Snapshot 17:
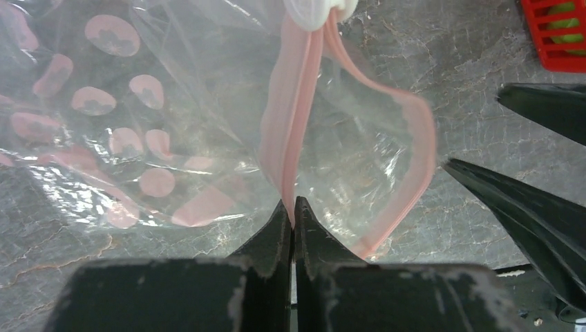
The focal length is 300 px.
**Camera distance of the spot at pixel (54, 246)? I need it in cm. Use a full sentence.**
The camera sees the spot at pixel (54, 246) at a depth of 29.1 cm.

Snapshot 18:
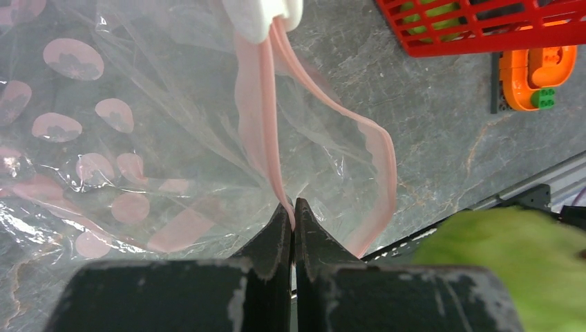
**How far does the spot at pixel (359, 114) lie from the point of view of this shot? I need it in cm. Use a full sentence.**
The distance from the camera to the spot at pixel (359, 114) comes out to 36.3 cm.

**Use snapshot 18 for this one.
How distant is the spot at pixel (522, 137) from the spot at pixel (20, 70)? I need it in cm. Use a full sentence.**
The direct distance between the spot at pixel (20, 70) and the spot at pixel (522, 137) works out to 64.2 cm.

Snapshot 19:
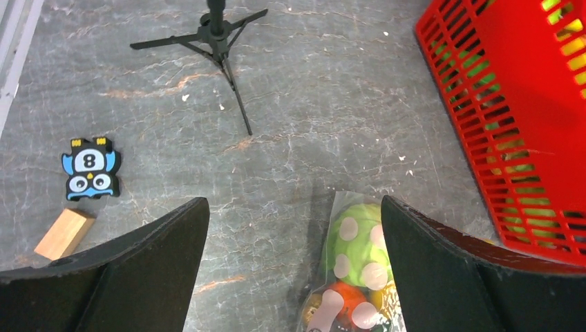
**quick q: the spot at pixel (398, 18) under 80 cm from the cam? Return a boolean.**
true

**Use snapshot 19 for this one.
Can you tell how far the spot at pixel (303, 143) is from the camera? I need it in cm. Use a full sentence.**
The depth at the spot at pixel (303, 143) is 41.0 cm.

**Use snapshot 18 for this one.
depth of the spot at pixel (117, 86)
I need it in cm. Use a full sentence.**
The camera is separated from the spot at pixel (117, 86) by 26.7 cm.

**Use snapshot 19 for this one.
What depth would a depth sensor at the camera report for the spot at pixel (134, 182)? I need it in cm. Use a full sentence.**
Relative to the camera, the spot at pixel (134, 182) sits at a depth of 35.4 cm.

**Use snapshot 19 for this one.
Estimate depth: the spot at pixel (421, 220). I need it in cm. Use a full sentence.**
Relative to the camera, the spot at pixel (421, 220) sits at a depth of 11.1 cm.

